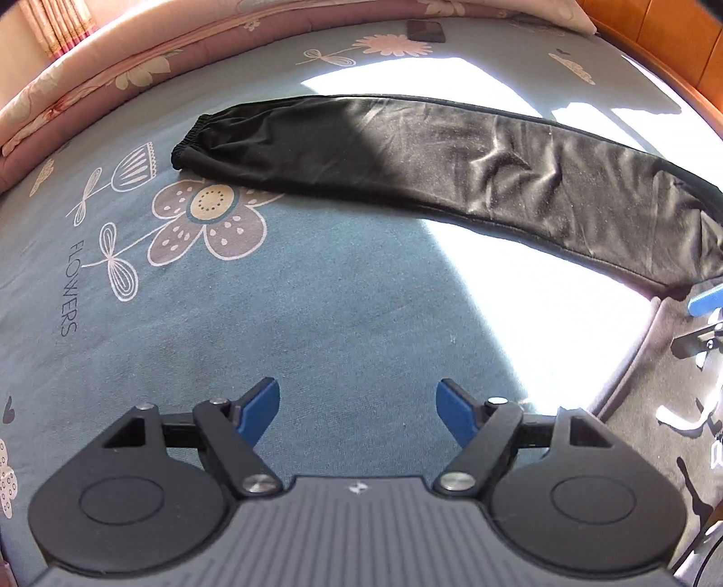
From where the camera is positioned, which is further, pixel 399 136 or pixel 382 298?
pixel 399 136

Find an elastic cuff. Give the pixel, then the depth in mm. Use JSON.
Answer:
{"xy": [190, 142], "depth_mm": 360}

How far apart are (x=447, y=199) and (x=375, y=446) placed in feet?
0.748

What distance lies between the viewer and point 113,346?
10.44 inches

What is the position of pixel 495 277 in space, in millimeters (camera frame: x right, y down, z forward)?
(118, -22, 272)

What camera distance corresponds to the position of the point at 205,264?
29.8 cm

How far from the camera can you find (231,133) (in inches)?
14.45

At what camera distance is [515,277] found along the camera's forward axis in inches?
10.67

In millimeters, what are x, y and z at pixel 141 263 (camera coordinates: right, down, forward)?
(-233, -44, 308)

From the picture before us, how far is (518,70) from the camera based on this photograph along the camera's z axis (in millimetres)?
452

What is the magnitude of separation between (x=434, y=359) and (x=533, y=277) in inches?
4.75

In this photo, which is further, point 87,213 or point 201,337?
point 87,213

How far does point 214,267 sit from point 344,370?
0.159 metres

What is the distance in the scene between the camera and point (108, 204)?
0.356 meters

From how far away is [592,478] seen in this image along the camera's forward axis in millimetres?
50

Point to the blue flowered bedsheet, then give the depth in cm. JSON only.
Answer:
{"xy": [315, 315], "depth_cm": 26.8}

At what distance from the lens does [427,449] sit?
217mm

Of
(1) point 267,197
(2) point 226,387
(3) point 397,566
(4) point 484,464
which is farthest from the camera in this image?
(1) point 267,197

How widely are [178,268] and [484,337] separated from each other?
0.287m
